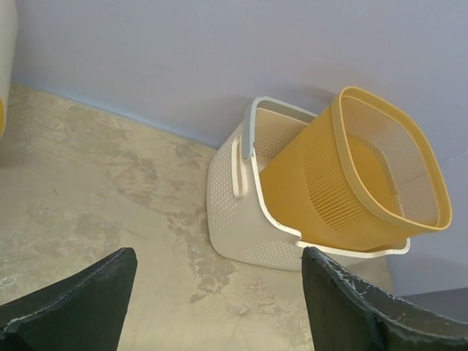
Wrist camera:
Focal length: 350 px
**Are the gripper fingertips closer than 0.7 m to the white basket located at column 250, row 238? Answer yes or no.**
yes

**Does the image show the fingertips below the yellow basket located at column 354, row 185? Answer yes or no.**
yes

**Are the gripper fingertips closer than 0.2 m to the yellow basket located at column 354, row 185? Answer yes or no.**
no

